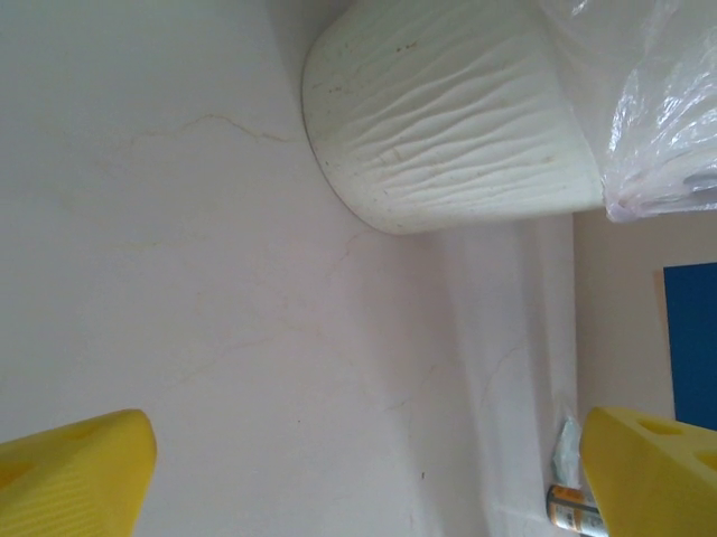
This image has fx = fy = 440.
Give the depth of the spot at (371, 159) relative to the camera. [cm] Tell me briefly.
About 32.9 centimetres.
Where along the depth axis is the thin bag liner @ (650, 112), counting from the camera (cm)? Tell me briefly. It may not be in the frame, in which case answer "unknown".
Roughly 18.9 centimetres from the viewpoint.
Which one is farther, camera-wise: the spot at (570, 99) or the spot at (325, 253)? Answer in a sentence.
The spot at (325, 253) is more distant.
